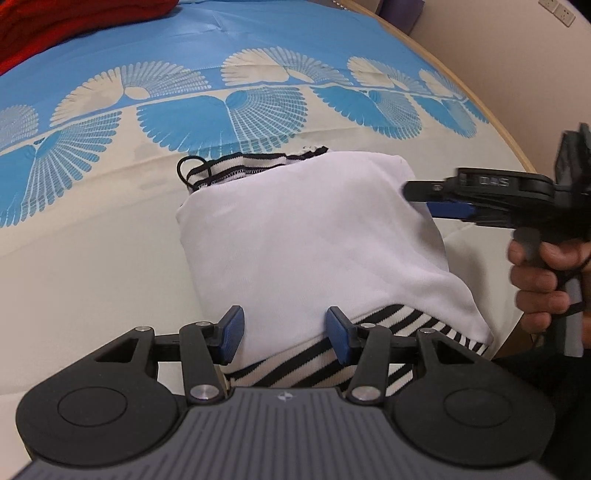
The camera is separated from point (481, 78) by 0.879 metres.
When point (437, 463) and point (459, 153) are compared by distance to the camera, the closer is point (437, 463).
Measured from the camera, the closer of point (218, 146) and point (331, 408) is point (331, 408).
